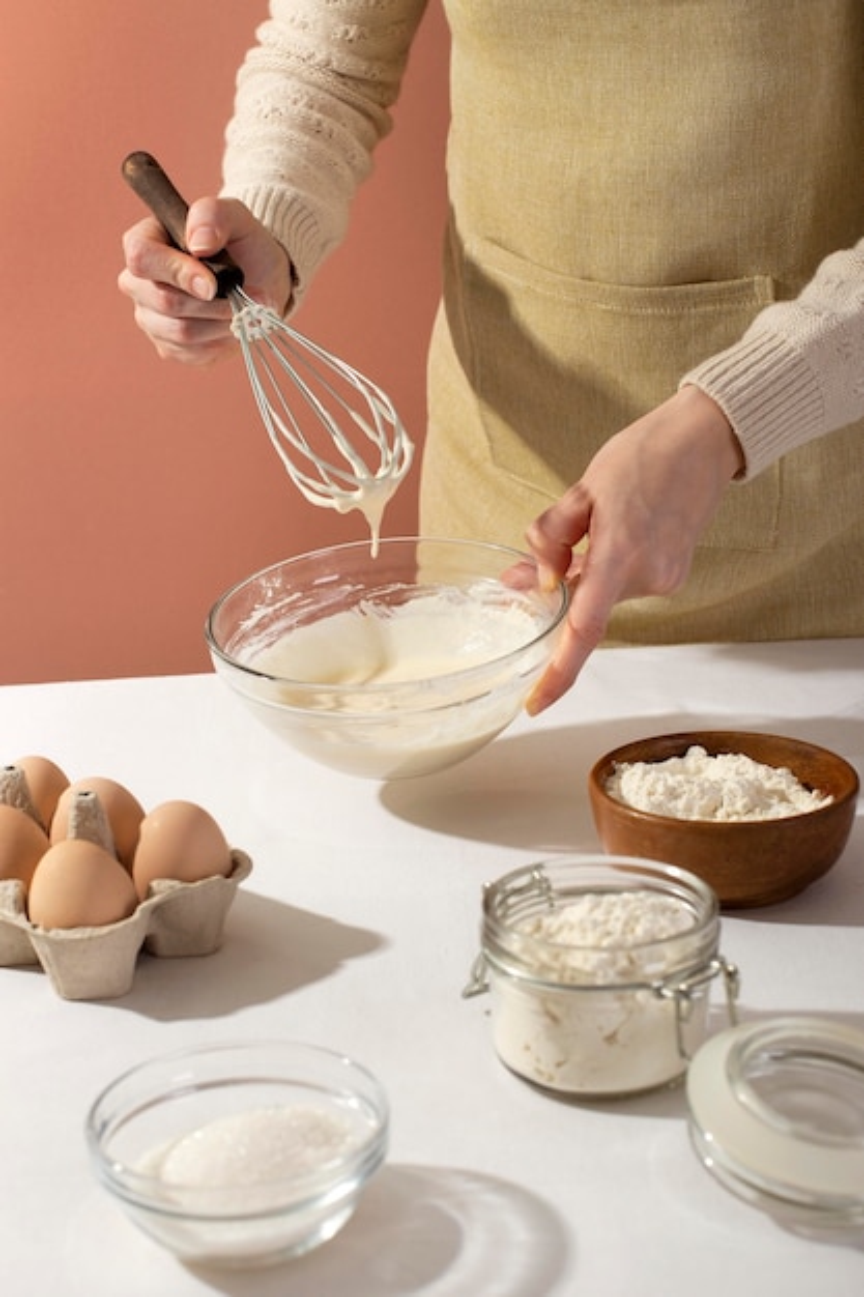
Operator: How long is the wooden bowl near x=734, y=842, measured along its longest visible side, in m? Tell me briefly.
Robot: Tip to tip, the wooden bowl near x=734, y=842 measures about 0.121 meters.
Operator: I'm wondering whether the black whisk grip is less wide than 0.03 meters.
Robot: Yes.
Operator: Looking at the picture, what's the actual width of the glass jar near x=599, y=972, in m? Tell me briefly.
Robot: The glass jar near x=599, y=972 is approximately 0.109 meters in width.
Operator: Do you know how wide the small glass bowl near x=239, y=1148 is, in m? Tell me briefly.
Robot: The span of the small glass bowl near x=239, y=1148 from edge to edge is 0.117 meters.
